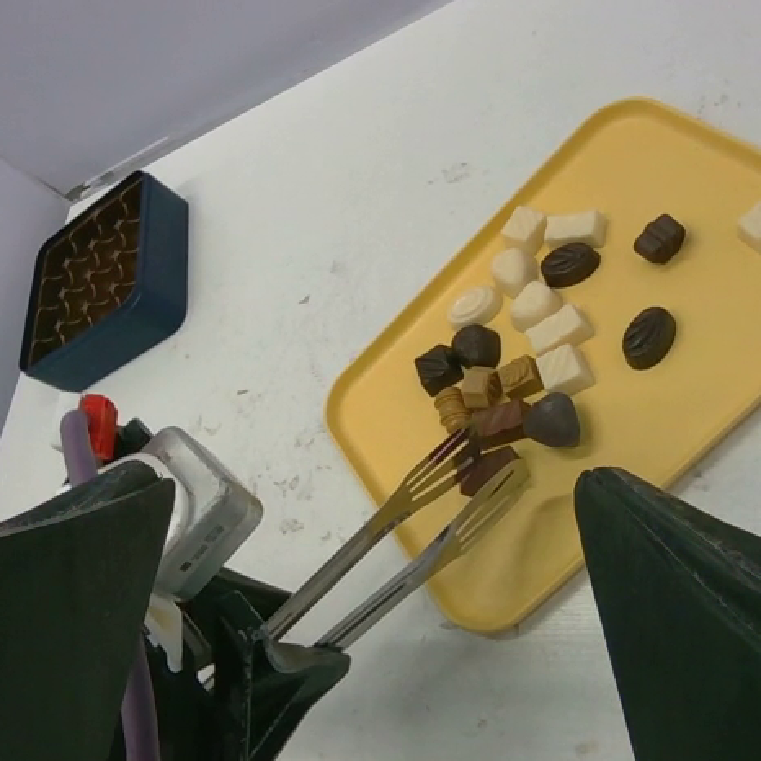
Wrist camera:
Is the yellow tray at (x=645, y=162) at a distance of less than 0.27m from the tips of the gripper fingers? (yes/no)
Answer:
no
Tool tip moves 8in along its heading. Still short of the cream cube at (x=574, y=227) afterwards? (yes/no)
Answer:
yes
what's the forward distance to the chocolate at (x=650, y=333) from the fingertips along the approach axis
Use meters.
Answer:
0.188m
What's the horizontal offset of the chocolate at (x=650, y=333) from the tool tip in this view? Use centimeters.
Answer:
right 14.9cm
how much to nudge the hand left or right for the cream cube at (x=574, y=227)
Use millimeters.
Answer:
right 123mm
